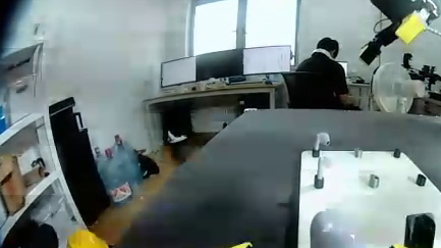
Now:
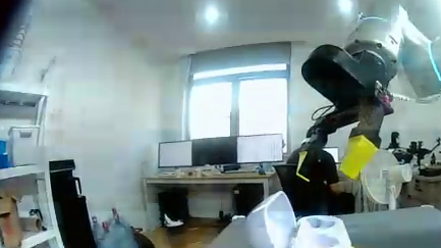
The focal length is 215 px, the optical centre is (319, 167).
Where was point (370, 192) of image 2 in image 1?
[381, 101]
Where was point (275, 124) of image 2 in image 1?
[283, 36]
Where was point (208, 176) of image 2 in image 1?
[212, 88]
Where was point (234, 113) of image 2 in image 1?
[241, 27]
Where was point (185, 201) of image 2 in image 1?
[189, 118]
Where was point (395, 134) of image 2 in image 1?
[408, 55]
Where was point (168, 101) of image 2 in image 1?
[171, 22]
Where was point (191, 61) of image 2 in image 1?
out of view
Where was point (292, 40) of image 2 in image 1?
out of view
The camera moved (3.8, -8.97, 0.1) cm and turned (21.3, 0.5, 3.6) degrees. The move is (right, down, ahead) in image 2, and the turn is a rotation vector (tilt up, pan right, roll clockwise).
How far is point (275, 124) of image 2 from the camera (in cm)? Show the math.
Same point in image 1: (283, 36)
Lens distortion: too large to triangulate
Estimated depth ~ 291.6 cm
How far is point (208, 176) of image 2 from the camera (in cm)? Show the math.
Same point in image 1: (212, 88)
Lens distortion: too large to triangulate
Estimated depth ~ 214.1 cm
